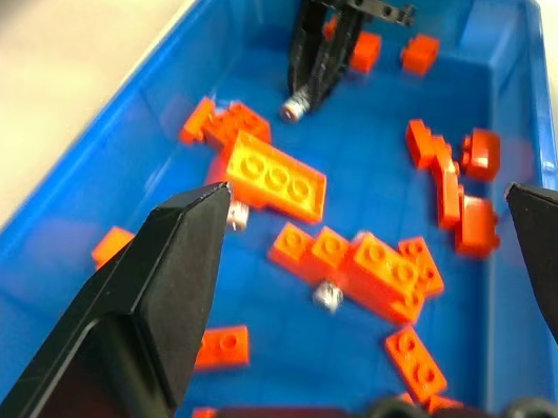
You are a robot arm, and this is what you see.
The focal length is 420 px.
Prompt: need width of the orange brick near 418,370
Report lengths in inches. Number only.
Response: 0.6

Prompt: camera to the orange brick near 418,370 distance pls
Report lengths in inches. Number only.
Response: 7.2

